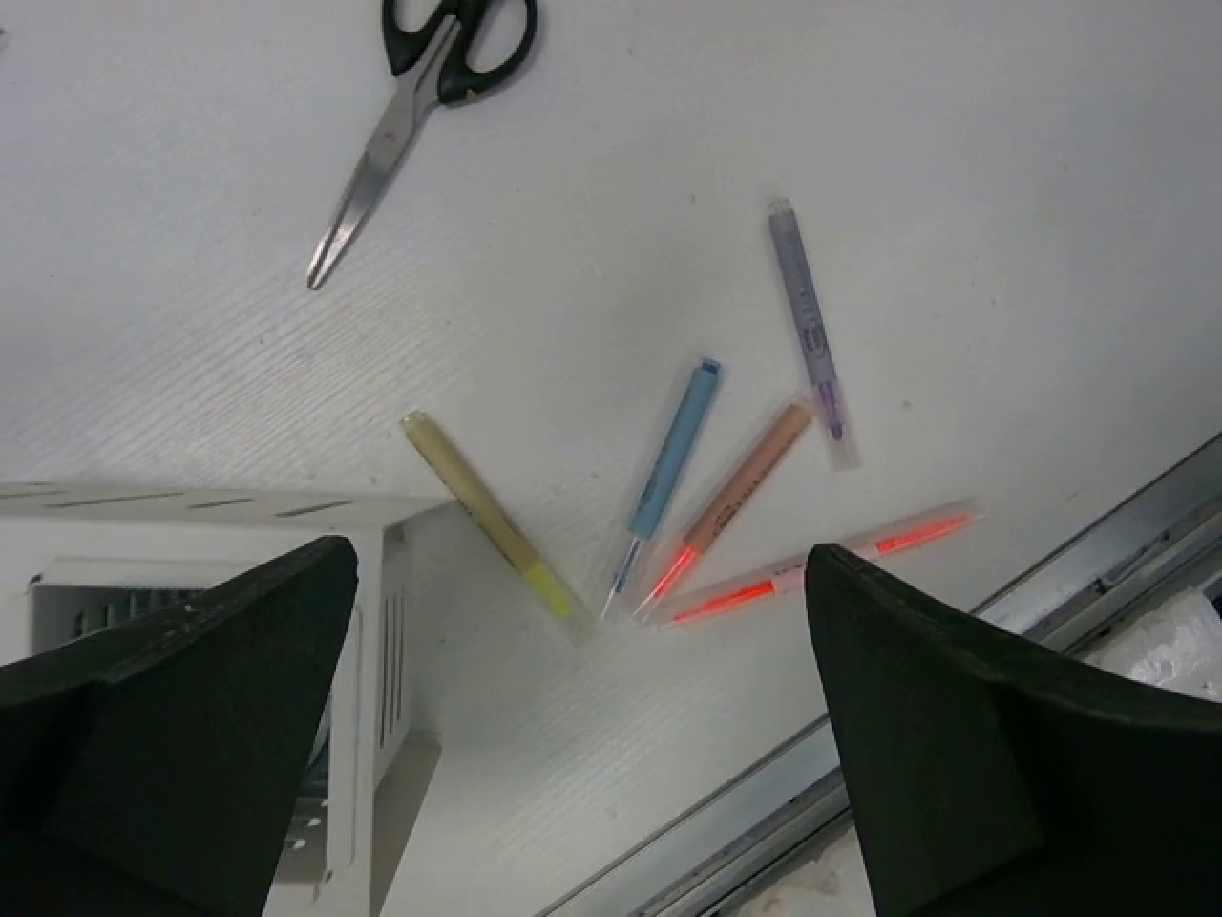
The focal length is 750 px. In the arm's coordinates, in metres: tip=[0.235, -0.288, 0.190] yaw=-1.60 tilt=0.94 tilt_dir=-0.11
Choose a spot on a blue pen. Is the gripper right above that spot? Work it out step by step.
Blue pen: pixel (673, 459)
Going straight down, the gripper lands at: (549, 531)
Error right in the image ≈ 0.051 m
Error up in the image ≈ 0.031 m
Image right, in the arm's axes = (cos(yaw), sin(yaw)) = (cos(-1.60), sin(-1.60)) = (-0.029, -1.000)
Image up, in the arm's axes = (-sin(yaw), cos(yaw)) = (1.000, -0.029)
Move = error right · image right + error up · image up = 0.051 · (-0.029, -1.000) + 0.031 · (1.000, -0.029) = (0.030, -0.052) m
Goal = tip + move = (0.235, -0.288) + (0.030, -0.052) = (0.265, -0.340) m
Length of the move = √(0.030² + (-0.052)²) = 0.060 m
Lined up (within 0.02 m)? 0.060 ≥ 0.02, so no
